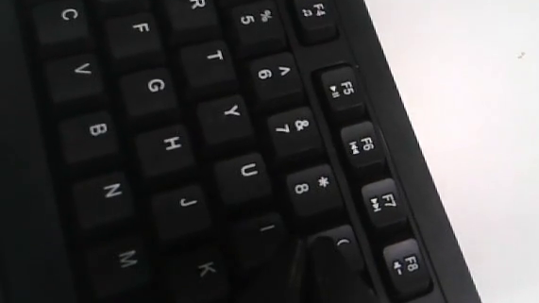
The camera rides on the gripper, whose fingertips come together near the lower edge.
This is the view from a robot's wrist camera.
Query: Please tell me the depth of the keyboard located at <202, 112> as seen from the camera. No need to be exact. Write numbers in words.
Result: fourteen centimetres
Query: Please tell me the depth of the spacebar located at <36, 274> as seen from the camera. No need to be exact. Write numbers in words.
Result: twelve centimetres
Query: Please report the left/right offset of the keyboard from the gripper. No need to be exact. Write numbers in words.
Result: three centimetres left
